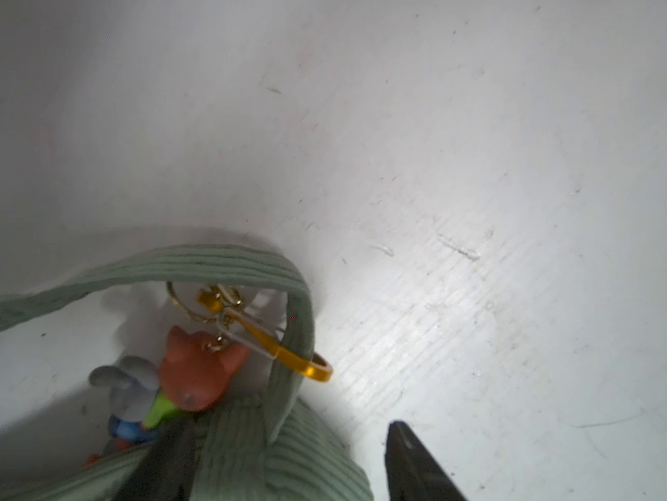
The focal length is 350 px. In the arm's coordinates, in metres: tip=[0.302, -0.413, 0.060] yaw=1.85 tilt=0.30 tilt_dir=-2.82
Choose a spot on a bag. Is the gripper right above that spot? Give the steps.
Bag: pixel (257, 476)
Going straight down, the gripper lands at: (294, 349)
Error right in the image ≈ -0.010 m
Error up in the image ≈ -0.018 m
Image right, in the arm's axes = (cos(yaw), sin(yaw)) = (cos(1.85), sin(1.85)) = (-0.276, 0.961)
Image up, in the arm's axes = (-sin(yaw), cos(yaw)) = (-0.961, -0.276)
Move = error right × image right + error up × image up = -0.010 × (-0.276, 0.961) + (-0.018) × (-0.961, -0.276) = (0.020, -0.005) m
New position = tip + move = (0.302, -0.413) + (0.020, -0.005) = (0.322, -0.418) m
Length of the move = √(0.020² + (-0.005)²) = 0.021 m
Lined up (within 0.02 m)? 0.021 ≥ 0.02, so no
